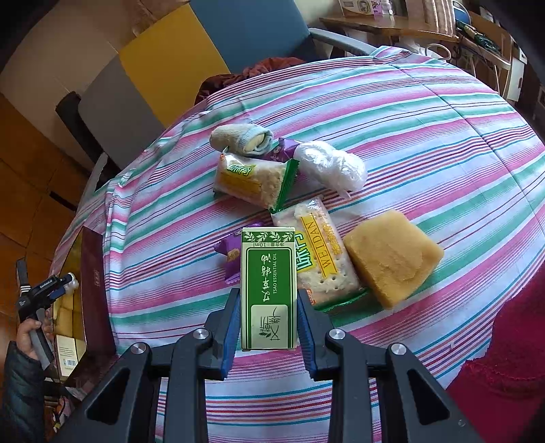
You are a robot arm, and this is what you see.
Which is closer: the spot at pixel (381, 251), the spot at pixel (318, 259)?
the spot at pixel (381, 251)
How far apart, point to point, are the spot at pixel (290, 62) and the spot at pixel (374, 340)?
about 76.9 cm
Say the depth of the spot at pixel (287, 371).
about 14.7 cm
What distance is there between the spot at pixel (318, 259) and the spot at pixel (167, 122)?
about 95.2 cm
